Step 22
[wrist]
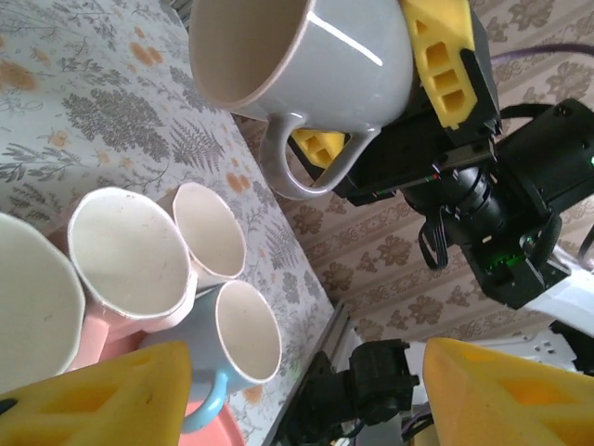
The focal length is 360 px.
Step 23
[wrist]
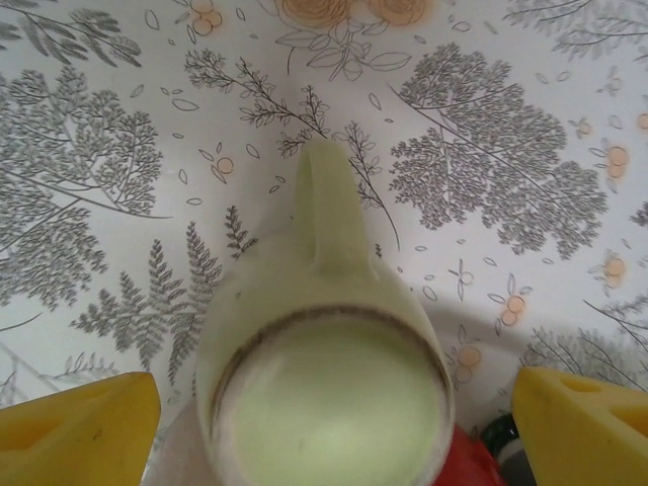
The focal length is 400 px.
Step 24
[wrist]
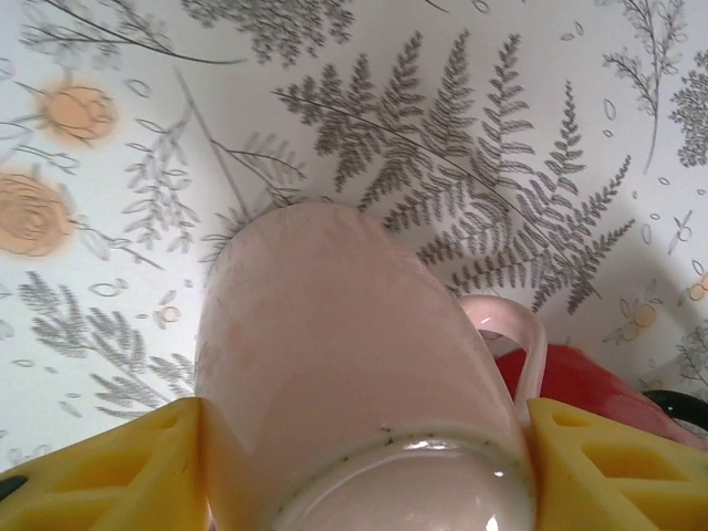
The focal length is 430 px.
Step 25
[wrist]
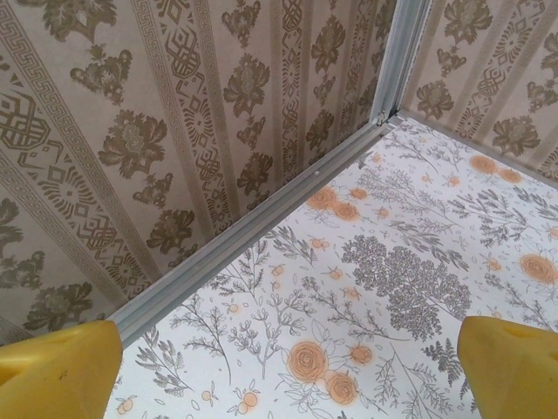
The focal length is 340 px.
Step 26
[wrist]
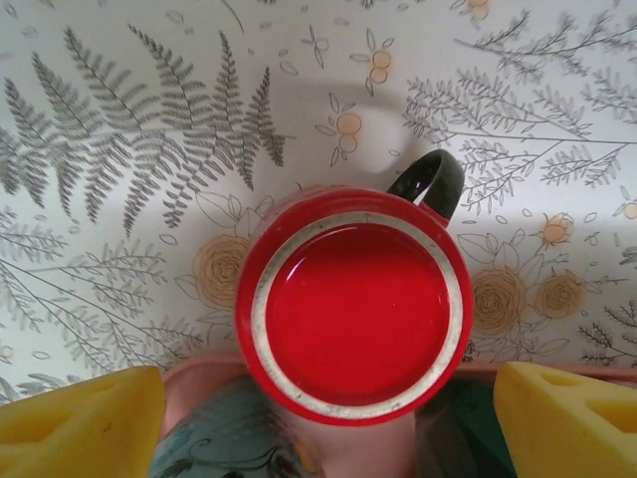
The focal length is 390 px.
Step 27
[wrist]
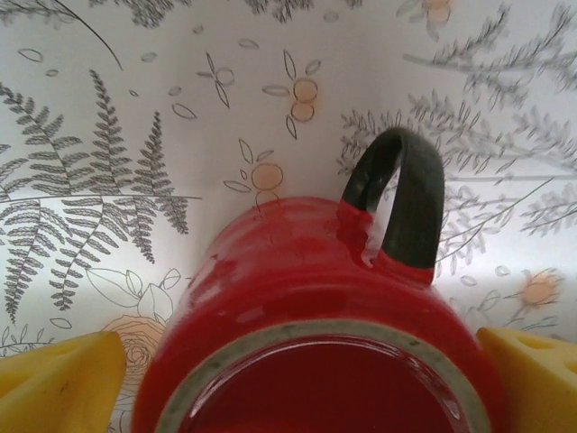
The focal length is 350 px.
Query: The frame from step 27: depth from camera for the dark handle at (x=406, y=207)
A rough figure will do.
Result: About 8 centimeters.
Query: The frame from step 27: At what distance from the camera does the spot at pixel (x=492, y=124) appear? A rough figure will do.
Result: That's 14 centimeters.
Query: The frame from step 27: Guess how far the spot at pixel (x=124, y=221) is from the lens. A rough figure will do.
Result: Looks like 15 centimeters.
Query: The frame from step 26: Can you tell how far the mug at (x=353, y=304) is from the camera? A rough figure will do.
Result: About 13 centimeters.
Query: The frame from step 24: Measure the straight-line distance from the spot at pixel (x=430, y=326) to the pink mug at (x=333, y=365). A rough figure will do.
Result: Looks like 2 centimeters.
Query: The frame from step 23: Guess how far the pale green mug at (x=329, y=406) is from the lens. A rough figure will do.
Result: It's 9 centimeters away.
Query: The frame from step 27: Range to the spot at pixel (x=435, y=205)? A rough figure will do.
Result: I'd say 8 centimeters.
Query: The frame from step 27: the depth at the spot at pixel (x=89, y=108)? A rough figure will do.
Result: Its depth is about 14 centimeters.
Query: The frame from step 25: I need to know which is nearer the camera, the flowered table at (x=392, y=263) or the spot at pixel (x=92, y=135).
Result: I'd say the spot at pixel (x=92, y=135).
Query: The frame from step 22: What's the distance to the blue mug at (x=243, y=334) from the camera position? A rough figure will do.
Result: 32 centimeters, roughly.
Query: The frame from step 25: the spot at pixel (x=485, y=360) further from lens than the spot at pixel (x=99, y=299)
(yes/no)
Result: no
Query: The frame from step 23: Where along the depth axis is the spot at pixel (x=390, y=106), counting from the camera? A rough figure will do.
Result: Depth: 19 centimeters.
